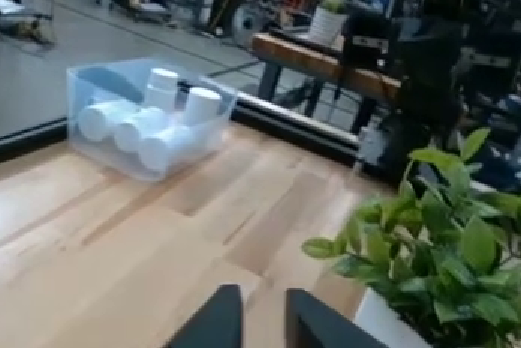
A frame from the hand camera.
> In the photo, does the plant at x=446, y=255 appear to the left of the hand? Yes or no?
No.
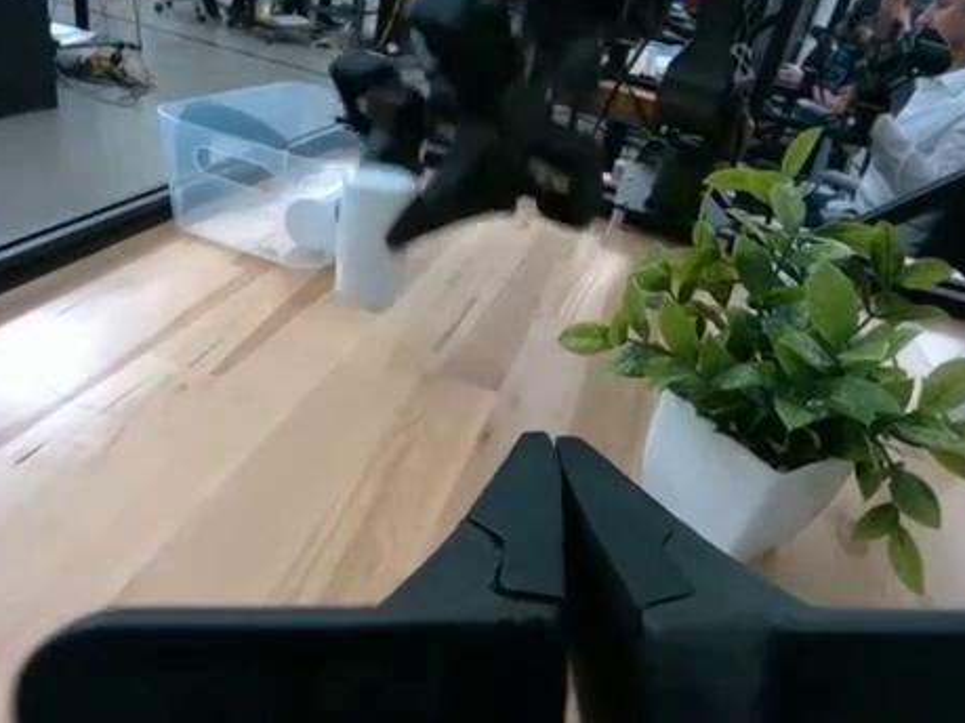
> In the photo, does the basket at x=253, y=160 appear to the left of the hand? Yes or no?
Yes.
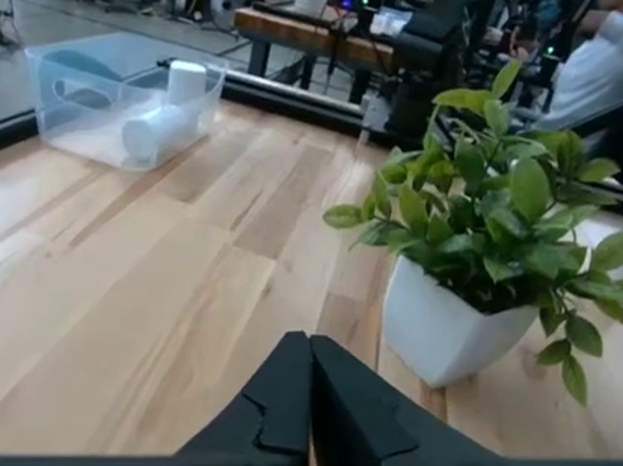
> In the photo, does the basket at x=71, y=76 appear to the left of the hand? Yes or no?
Yes.
